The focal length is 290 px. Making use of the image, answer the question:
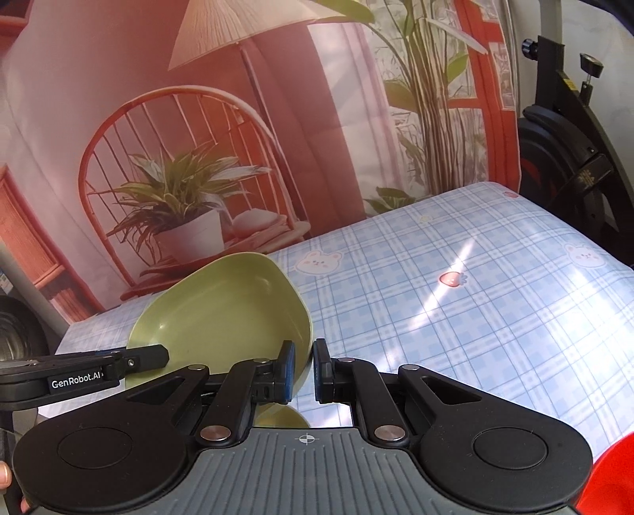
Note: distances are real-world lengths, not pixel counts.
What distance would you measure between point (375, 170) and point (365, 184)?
0.109ft

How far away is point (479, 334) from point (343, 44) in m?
0.46

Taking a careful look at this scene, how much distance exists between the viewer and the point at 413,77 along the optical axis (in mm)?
405

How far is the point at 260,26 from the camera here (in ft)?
1.09

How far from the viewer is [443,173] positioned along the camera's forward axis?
1.728 ft

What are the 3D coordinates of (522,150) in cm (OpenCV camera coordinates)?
(56.4, -32.6, 56.2)

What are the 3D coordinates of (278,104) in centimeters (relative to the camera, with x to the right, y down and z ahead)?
(-4.3, -28.1, 42.6)

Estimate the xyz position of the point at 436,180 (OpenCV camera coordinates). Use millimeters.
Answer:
(267, -194, 537)

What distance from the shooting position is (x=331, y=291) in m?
0.35

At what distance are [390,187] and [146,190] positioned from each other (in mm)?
467

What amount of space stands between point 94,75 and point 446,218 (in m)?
0.63

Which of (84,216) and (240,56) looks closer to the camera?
(240,56)

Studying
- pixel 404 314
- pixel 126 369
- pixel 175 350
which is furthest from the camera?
pixel 404 314

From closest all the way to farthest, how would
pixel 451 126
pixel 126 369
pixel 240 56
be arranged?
1. pixel 126 369
2. pixel 240 56
3. pixel 451 126

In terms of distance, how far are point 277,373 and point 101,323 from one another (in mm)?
569

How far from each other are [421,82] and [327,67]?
169mm

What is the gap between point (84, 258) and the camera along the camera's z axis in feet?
1.77

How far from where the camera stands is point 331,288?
35.4 centimetres

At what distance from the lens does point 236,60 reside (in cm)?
36.7

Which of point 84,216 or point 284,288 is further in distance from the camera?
point 84,216

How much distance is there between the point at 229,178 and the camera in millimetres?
495

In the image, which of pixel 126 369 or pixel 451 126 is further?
pixel 451 126

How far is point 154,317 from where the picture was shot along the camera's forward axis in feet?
0.69
